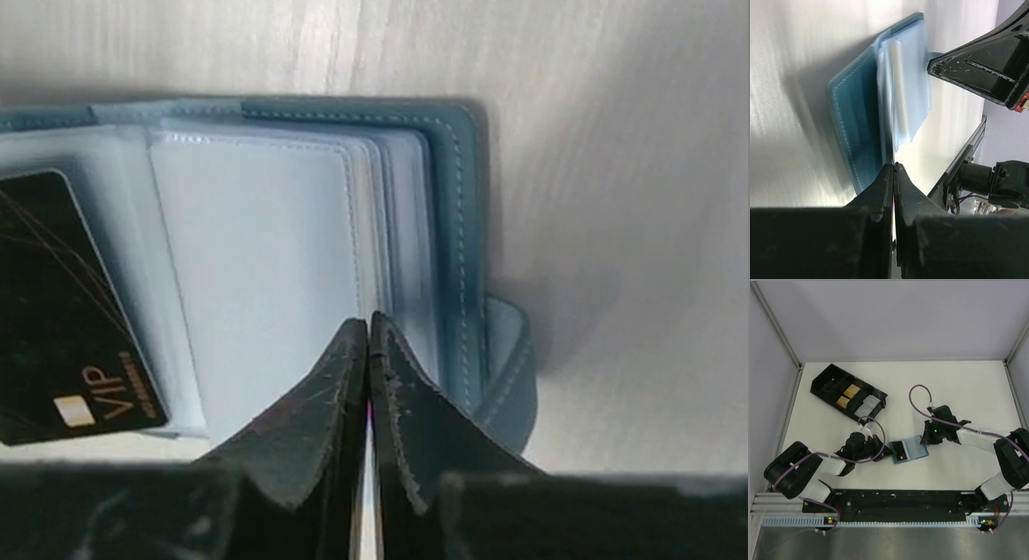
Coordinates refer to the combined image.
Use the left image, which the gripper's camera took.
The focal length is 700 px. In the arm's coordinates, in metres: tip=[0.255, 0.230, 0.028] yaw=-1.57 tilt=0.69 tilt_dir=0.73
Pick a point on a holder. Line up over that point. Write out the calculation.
Holder: pixel (445, 214)
Where the gripper would land: (403, 301)
Error right in the picture ≈ 0.012 m
Error up in the picture ≈ 0.026 m
Picture right, in the arm's axes = (cos(yaw), sin(yaw)) = (cos(-1.57), sin(-1.57)) = (0.001, -1.000)
Picture up, in the arm's axes = (-sin(yaw), cos(yaw)) = (1.000, 0.001)
Move = error right × picture right + error up × picture up = 0.012 × (0.001, -1.000) + 0.026 × (1.000, 0.001) = (0.026, -0.012) m
New position = tip + move = (0.255, 0.230) + (0.026, -0.012) = (0.281, 0.218) m
Distance to move = √(0.026² + (-0.012)²) = 0.029 m
Lined up already (within 0.02 m)? 0.029 ≥ 0.02, so no
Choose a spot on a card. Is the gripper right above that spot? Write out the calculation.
Card: pixel (13, 302)
Where the gripper would land: (403, 301)
Error right in the picture ≈ -0.101 m
Error up in the picture ≈ -0.012 m
Picture right, in the arm's axes = (cos(yaw), sin(yaw)) = (cos(-1.57), sin(-1.57)) = (0.001, -1.000)
Picture up, in the arm's axes = (-sin(yaw), cos(yaw)) = (1.000, 0.001)
Move = error right × picture right + error up × picture up = -0.101 × (0.001, -1.000) + (-0.012) × (1.000, 0.001) = (-0.012, 0.101) m
New position = tip + move = (0.255, 0.230) + (-0.012, 0.101) = (0.243, 0.331) m
Distance to move = √((-0.012)² + 0.101²) = 0.102 m
Lined up (within 0.02 m)? 0.102 ≥ 0.02, so no
